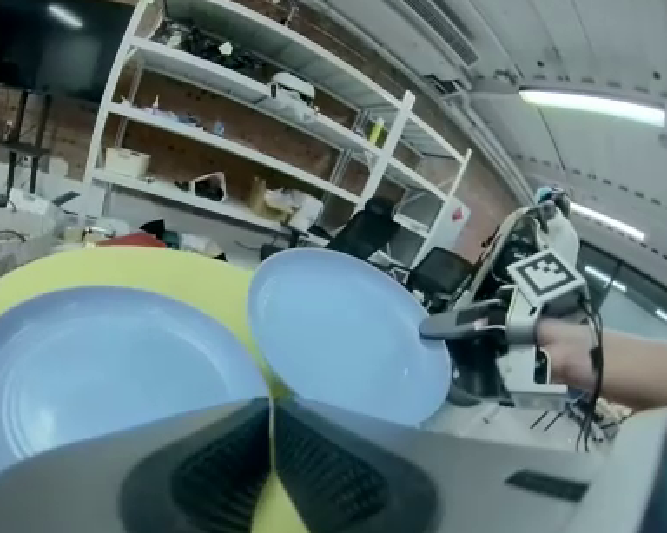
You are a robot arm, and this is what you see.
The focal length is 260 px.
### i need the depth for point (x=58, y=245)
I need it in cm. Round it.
About 89 centimetres.

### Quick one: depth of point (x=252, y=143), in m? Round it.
About 2.12 metres.

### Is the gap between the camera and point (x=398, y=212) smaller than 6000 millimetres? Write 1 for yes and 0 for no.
1

